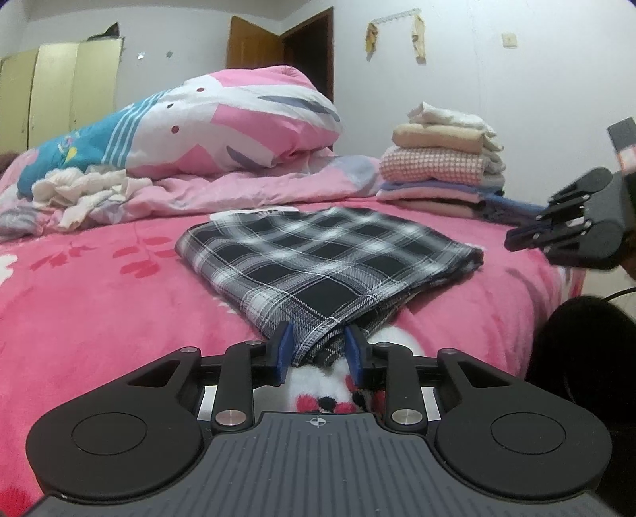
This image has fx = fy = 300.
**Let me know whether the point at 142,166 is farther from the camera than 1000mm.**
no

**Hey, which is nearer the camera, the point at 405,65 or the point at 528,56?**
the point at 528,56

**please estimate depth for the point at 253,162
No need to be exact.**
755mm

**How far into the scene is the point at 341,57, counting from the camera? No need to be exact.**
2040mm

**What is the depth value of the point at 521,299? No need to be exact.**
230mm

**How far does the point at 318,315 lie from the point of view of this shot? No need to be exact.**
171mm

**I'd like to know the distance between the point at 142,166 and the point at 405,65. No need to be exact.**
1729mm

